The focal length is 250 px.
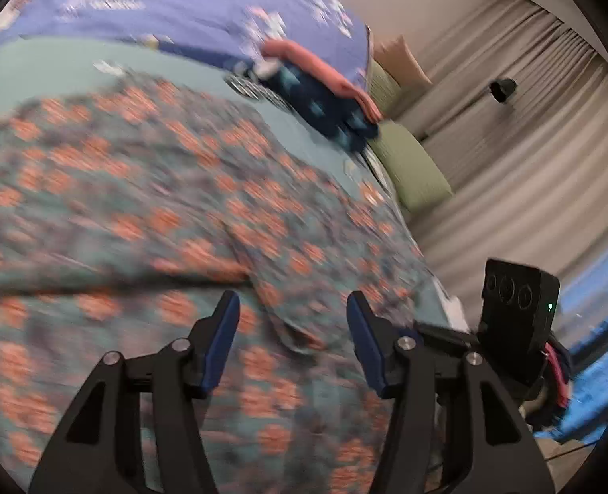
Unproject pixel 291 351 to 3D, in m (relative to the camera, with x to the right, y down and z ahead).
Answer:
(-0.008, 0.069, 0.151)

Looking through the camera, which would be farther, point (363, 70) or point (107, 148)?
point (363, 70)

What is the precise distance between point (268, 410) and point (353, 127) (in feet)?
1.630

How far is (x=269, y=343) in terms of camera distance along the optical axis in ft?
0.476

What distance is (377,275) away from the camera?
280 millimetres

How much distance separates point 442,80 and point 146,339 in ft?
5.783

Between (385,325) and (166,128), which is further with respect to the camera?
(166,128)

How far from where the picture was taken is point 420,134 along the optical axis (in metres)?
1.292

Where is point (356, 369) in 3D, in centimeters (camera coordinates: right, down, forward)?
(4.1, 9.4, 16.9)

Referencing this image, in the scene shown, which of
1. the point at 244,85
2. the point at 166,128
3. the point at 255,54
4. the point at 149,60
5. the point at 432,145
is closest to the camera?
the point at 166,128

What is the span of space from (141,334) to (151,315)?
0.012 m

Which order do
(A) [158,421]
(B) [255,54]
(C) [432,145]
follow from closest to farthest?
(A) [158,421]
(B) [255,54]
(C) [432,145]

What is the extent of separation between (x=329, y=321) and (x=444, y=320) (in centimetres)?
34.4

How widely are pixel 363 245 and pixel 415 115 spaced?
4.726ft

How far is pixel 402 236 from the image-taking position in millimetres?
432

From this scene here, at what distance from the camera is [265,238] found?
0.635 ft

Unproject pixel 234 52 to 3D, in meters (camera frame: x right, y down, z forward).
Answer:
(-0.180, -0.517, 0.484)

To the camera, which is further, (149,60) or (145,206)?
(149,60)

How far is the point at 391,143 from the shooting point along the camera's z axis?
1157 millimetres

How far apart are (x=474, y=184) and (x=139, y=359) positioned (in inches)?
56.83

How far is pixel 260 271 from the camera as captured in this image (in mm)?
171

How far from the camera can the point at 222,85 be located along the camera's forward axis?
0.947 feet

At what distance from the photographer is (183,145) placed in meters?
0.184
